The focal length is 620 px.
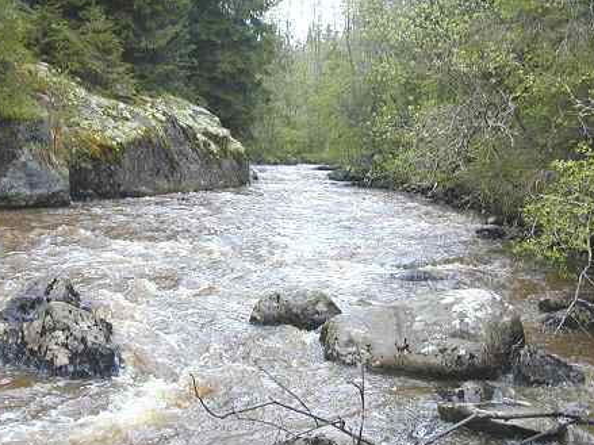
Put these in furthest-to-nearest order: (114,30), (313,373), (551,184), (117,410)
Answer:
(114,30)
(551,184)
(313,373)
(117,410)

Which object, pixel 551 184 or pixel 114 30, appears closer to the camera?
pixel 551 184

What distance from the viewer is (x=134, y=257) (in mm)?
9494

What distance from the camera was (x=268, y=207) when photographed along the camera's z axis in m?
16.3

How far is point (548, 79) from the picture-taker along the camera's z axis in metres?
9.41

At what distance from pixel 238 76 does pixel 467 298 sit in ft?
71.9

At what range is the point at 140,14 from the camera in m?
19.8

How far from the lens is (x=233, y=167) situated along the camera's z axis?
21127mm

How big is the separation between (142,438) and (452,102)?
1088 centimetres

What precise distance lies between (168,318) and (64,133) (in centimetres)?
902

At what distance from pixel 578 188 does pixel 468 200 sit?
10062 mm

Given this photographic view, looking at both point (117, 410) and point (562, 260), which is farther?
point (562, 260)

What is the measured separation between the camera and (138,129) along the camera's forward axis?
16.6 metres

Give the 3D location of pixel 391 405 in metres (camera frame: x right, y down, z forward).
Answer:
(0.78, 1.52, 5.22)

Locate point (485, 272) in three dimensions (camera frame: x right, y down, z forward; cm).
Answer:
(290, 78, 985)

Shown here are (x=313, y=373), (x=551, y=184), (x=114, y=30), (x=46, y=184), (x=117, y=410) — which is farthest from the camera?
(x=114, y=30)

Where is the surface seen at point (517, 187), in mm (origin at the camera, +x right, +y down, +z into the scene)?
(4085, -649, 11904)

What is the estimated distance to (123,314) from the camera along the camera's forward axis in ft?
22.5

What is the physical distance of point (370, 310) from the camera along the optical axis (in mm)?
6760

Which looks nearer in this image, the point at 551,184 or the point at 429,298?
the point at 429,298

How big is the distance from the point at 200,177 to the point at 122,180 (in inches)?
142

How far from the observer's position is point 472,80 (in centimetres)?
1170

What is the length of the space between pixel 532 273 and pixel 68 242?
290 inches
